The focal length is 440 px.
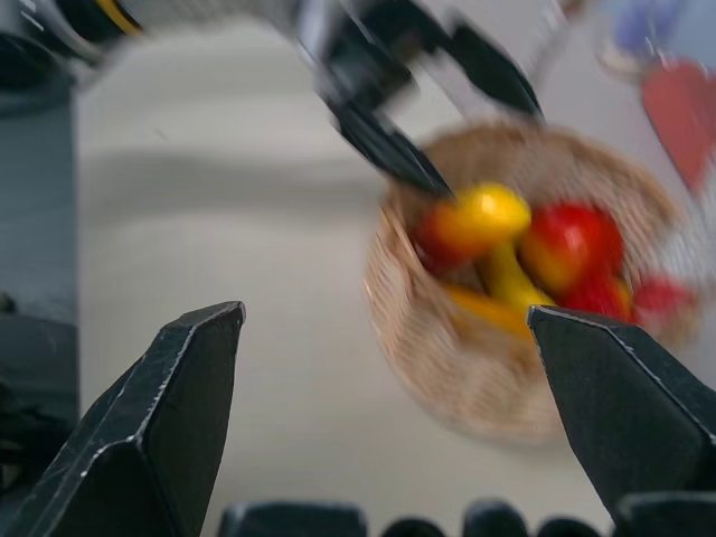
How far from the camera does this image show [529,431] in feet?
0.899

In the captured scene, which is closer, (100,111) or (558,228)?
(558,228)

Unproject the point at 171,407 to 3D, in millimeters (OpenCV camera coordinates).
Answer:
(-26, 20, 63)

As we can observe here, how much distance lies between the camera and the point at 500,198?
28.4 centimetres

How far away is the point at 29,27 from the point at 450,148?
0.296 m

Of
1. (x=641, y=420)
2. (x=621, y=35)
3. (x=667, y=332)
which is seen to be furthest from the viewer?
(x=621, y=35)

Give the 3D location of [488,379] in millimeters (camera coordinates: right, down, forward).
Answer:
(72, 59, 235)

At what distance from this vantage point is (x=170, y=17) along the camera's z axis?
276mm

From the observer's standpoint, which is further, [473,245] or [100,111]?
[100,111]

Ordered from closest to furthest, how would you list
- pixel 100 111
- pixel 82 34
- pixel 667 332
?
pixel 667 332 → pixel 82 34 → pixel 100 111

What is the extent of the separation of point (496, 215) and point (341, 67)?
131 mm

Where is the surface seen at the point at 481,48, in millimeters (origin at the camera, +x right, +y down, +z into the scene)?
(73, -126, 250)

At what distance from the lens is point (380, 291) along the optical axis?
0.273m

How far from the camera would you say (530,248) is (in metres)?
0.319

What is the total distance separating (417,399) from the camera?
0.937 ft

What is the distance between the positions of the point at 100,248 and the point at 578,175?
362 millimetres

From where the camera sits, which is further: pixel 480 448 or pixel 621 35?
pixel 621 35

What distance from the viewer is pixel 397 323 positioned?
264mm

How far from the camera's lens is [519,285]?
0.317 m

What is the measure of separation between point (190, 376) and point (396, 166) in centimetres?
19.0

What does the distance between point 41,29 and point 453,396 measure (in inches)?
14.10

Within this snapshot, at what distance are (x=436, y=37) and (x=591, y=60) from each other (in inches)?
19.10

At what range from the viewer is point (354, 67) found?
8.71 inches
